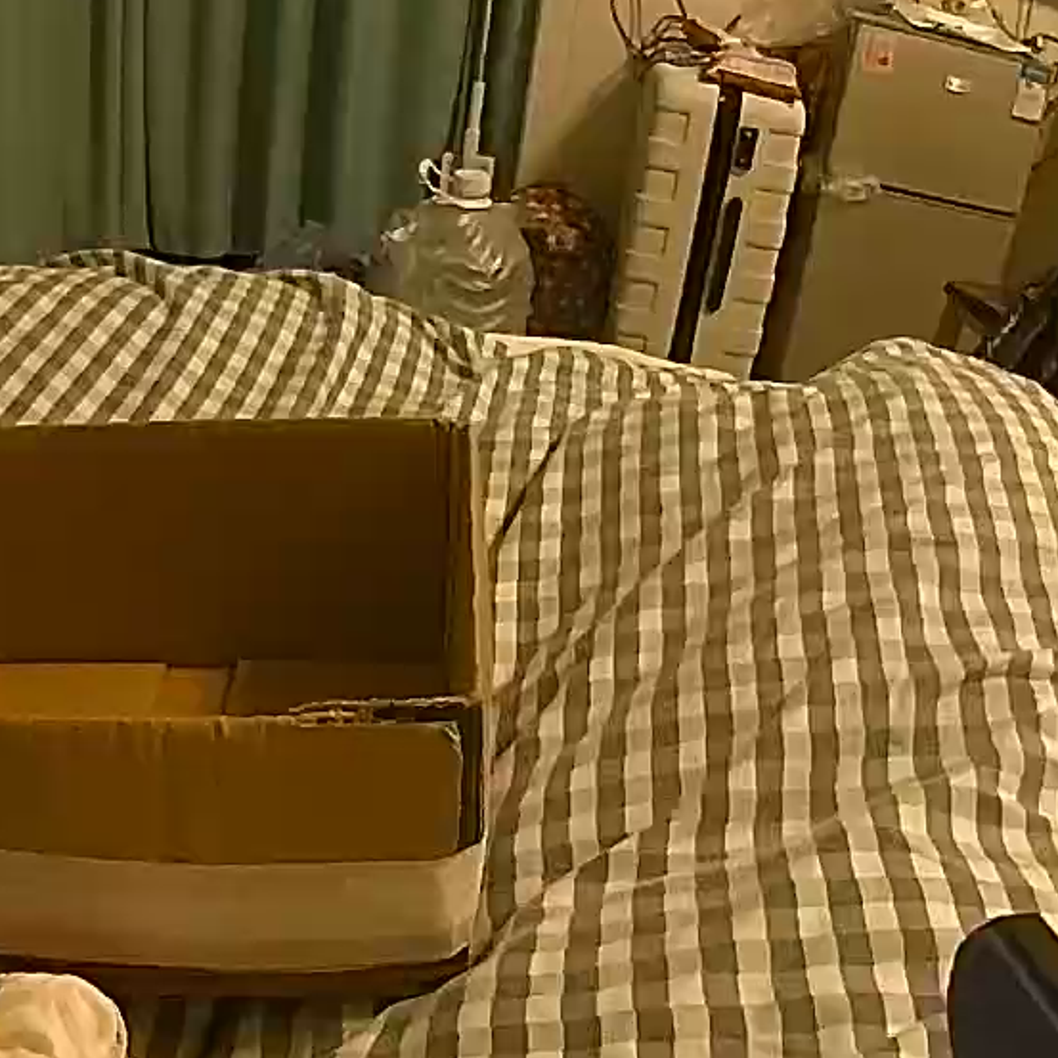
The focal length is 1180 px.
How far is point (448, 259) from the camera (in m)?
1.833
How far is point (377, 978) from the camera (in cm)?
33.4
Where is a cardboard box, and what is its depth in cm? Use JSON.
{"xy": [182, 785], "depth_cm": 29.0}
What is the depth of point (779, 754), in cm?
37.1
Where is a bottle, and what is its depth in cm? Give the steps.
Pixel: (448, 257)
Endpoints: (381, 243), (525, 243)
Apparent size = 525 − 381 = 144 px
Real size ≈ 23.8 cm
Depth = focal length × real size / apparent size = 1180 × 23.8 / 144 = 195.0 cm
